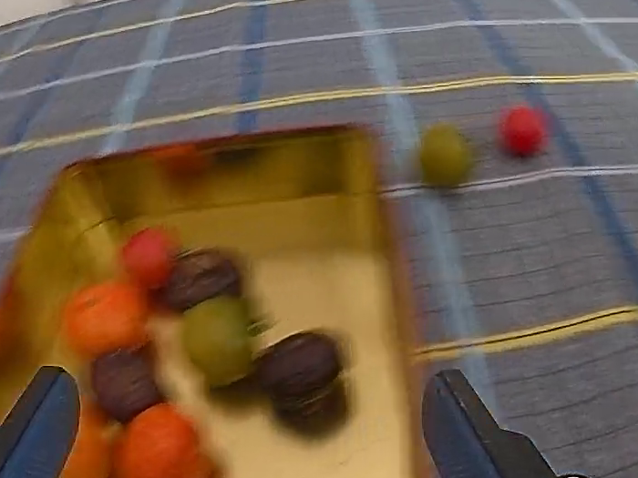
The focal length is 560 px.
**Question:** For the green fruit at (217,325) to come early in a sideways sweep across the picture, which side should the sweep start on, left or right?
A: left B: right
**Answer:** A

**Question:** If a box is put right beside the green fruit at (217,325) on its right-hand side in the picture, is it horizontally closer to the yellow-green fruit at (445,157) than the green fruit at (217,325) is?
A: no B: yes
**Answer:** B

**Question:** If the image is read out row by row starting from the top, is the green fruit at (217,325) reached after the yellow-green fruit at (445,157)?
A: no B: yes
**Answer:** B

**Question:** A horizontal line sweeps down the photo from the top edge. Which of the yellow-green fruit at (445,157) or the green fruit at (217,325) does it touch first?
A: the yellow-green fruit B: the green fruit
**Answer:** A

